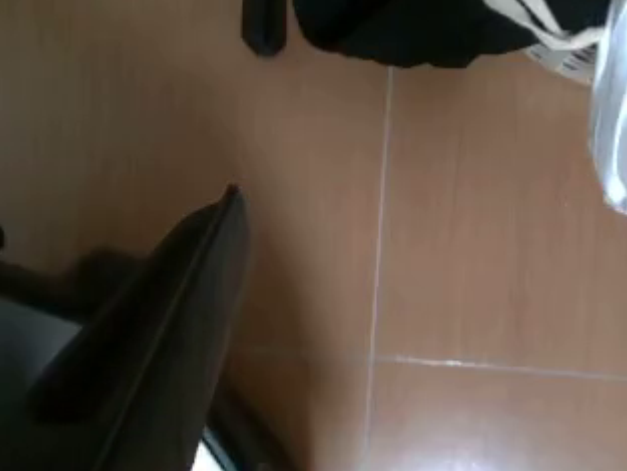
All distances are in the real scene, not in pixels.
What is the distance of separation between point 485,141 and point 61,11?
1.563 feet

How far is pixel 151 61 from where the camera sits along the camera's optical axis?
2.439 ft

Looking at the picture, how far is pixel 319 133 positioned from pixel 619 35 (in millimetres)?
430

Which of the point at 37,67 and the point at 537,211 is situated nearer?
the point at 537,211

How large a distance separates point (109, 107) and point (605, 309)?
573 mm

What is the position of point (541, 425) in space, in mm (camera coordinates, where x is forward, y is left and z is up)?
(659, -240, -202)

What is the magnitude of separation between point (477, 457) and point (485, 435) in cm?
2.5

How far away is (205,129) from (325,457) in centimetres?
37.5

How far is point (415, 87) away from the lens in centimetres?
68.2

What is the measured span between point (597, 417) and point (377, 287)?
272 mm

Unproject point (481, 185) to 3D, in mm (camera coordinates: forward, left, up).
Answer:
(669, -176, 53)

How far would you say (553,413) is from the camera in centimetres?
65.6

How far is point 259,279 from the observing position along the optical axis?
2.404 ft

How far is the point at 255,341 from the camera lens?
28.64 inches

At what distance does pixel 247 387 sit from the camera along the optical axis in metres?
0.731

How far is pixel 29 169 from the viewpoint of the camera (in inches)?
30.58

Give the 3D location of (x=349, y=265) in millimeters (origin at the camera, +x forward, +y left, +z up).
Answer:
(703, -40, -32)

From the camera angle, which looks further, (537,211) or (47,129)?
(47,129)

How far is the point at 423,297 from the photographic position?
0.685 m

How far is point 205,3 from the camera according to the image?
2.388 feet
